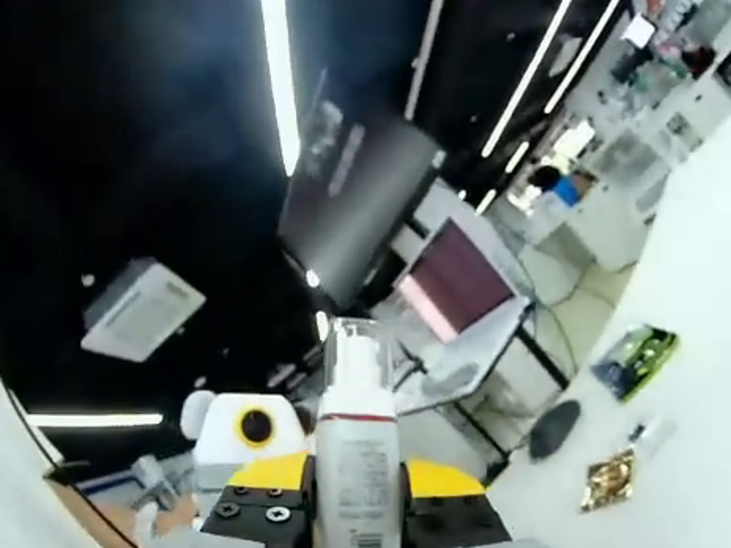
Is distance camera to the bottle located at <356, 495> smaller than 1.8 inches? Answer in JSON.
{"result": false}
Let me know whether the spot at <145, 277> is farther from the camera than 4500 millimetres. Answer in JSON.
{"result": false}
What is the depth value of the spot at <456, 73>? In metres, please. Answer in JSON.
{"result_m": 3.188}
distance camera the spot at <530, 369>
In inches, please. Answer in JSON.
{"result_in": 70.6}
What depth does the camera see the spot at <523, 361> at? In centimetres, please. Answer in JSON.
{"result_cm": 180.8}
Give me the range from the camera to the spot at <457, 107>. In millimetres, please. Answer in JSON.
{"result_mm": 3801}
